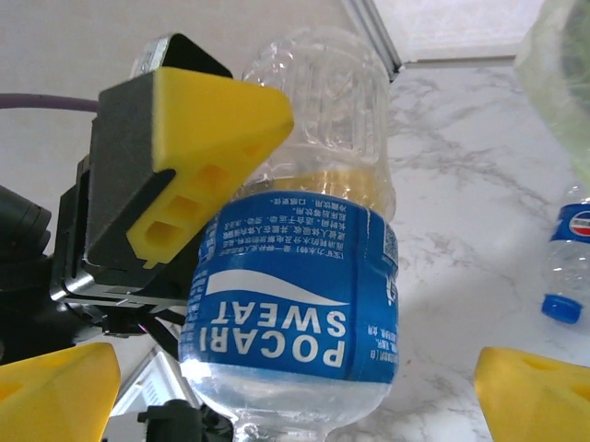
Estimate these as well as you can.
> what is distance between the loose blue-capped bottle at <564, 267> and pixel <241, 340>
In centimetres, please. A rough figure will do. Reply in plain English.
Going straight from the loose blue-capped bottle at <564, 267> to pixel <241, 340> covers 38 cm.
> What's farther from the viewpoint: pixel <241, 340> or the loose blue-capped bottle at <564, 267>? Reply in plain English.
Of pixel <241, 340> and the loose blue-capped bottle at <564, 267>, the more remote from the camera is the loose blue-capped bottle at <564, 267>.
> i need the depth for pixel <142, 339>
In centimetres, please. A rough figure will do. Reply in plain English.
Pixel <142, 339> sits 70 cm from the camera.
> Could you tell me how far apart pixel <137, 217> and pixel <50, 32> really are? In centimetres, please. A rough figure will do. Reply in plain English.
The Euclidean distance from pixel <137, 217> to pixel <50, 32> measures 53 cm.
> Along the camera's viewing axis, how much farther is pixel <493, 49> than pixel <306, 343>? In centimetres, please. A rough figure will do. Reply in plain English.
The depth of pixel <493, 49> exceeds that of pixel <306, 343> by 55 cm.
> Given pixel <137, 217> and pixel <587, 132>, return the one farther from the camera. Reply in plain English.
Of pixel <137, 217> and pixel <587, 132>, the camera is farther from pixel <587, 132>.
> Quick one: depth of pixel <50, 32>? In centimetres, please. A rough figure will do. Reply in plain English.
The depth at pixel <50, 32> is 47 cm.
